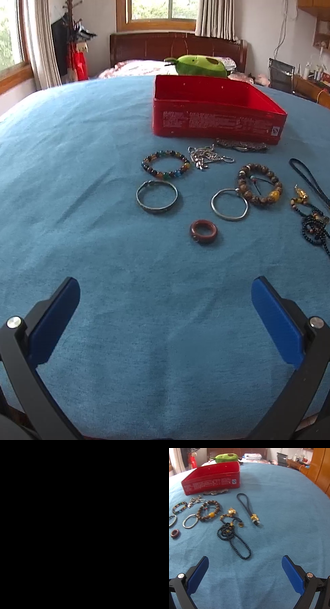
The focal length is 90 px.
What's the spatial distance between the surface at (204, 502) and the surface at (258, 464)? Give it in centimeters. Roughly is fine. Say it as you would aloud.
sixty-two centimetres

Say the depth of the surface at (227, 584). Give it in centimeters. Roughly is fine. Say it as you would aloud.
fourteen centimetres

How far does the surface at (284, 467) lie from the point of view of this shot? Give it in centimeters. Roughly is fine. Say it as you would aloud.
sixty-eight centimetres

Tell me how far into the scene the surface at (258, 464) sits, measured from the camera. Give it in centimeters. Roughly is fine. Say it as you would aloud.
sixty-three centimetres

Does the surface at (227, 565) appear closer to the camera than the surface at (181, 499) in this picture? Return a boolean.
true

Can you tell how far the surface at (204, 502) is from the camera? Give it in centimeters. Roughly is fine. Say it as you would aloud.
twenty-seven centimetres

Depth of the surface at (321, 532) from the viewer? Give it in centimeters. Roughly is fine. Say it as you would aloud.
twenty-three centimetres

